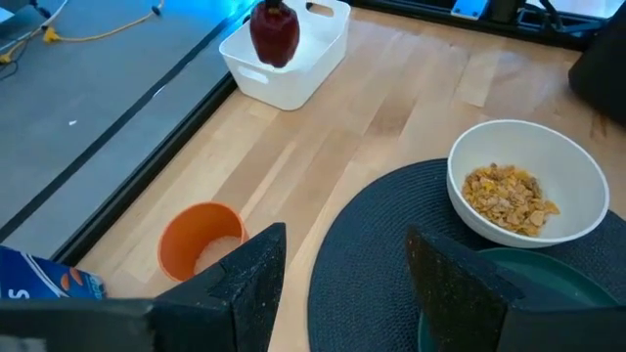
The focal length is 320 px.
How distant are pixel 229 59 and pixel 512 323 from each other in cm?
49.0

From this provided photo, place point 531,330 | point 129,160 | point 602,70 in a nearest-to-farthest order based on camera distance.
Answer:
1. point 531,330
2. point 602,70
3. point 129,160

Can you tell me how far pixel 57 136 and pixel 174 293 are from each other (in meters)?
2.20

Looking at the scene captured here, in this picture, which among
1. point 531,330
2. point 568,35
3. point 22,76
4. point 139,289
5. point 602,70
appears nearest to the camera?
point 531,330

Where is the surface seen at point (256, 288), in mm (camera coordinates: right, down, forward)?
(-13, 25, 71)

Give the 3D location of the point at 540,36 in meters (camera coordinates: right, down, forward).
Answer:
(0.386, -0.246, 0.538)

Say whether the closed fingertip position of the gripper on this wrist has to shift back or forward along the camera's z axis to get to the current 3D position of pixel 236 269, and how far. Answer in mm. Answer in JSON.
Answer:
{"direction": "back", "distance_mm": 39}

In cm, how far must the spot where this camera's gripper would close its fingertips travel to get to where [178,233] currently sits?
24.4

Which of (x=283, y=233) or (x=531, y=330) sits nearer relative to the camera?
(x=531, y=330)

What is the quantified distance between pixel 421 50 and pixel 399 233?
36.1 cm

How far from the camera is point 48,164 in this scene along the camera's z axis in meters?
1.62

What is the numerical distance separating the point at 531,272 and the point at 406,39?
0.44m

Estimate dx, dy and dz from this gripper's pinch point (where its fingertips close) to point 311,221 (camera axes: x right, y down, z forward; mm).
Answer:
(-15, 34, 288)

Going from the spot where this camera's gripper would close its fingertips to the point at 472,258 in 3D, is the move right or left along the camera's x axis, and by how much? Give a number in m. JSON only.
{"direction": "right", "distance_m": 0.028}

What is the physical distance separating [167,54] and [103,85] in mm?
443

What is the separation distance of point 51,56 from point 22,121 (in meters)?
0.64

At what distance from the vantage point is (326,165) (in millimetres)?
443

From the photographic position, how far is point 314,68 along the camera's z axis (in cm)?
48.2

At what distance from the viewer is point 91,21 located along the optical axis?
7.872 feet

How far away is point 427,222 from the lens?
1.254ft

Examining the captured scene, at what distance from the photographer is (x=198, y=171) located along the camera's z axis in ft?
1.49

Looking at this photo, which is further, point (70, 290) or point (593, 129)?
point (593, 129)

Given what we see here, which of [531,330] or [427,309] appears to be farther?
[427,309]

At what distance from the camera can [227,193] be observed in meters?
0.43

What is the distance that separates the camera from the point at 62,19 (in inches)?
95.77

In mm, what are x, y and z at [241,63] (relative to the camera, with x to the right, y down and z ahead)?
(-110, -171, 464)

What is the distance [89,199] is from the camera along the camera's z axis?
1.48 metres
